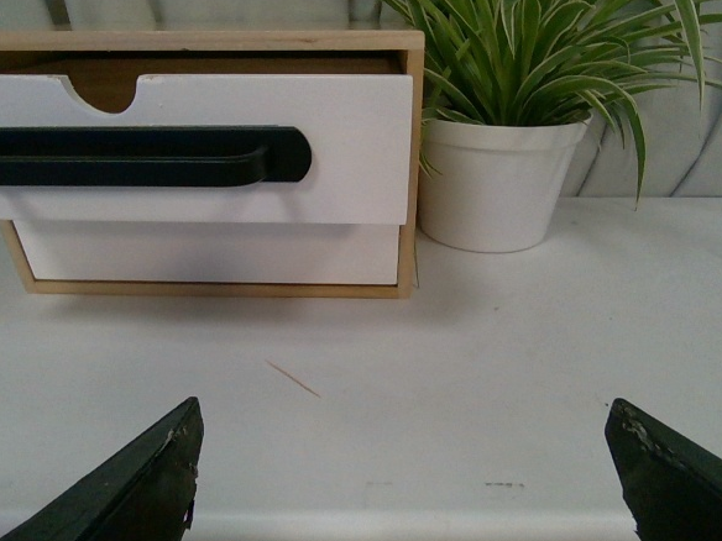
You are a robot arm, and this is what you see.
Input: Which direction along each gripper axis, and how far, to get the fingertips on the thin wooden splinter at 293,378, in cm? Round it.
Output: 5 cm to the left / 15 cm down / 20 cm forward
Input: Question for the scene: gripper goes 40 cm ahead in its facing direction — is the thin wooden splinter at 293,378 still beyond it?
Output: Nope
